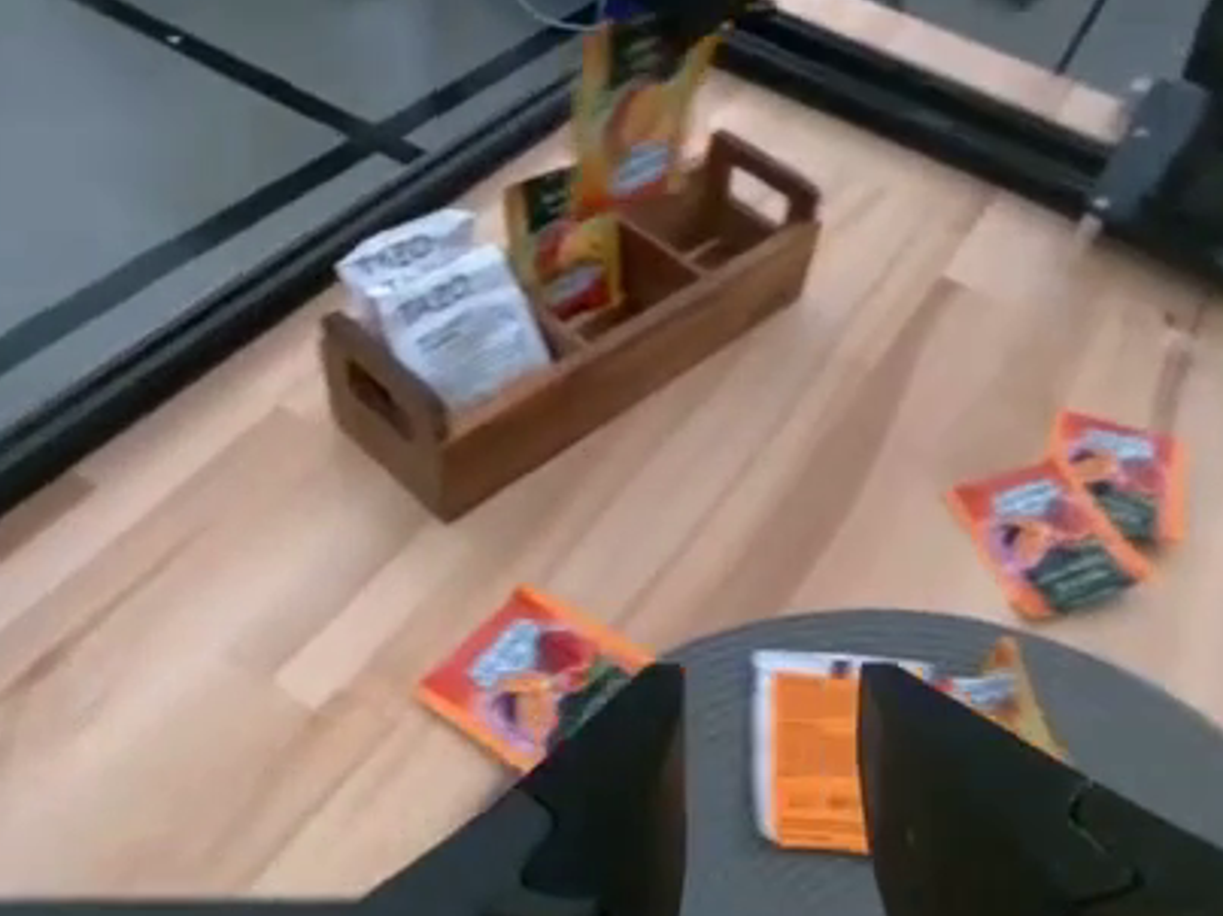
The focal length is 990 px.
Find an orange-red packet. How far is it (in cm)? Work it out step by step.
Location: (541, 665)
Opposite edges: (468, 736), (588, 620)
Size in pixels = √((588 - 468)² + (736 - 620)²) = 167 px
Real size ≈ 6.4 cm
Depth = focal length × real size / size in pixels = 990 × 6.4 / 167 = 37.9 cm
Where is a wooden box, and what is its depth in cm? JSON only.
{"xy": [696, 292], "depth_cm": 45.0}
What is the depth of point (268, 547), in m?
0.39
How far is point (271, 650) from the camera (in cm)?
36.3
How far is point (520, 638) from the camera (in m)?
0.37
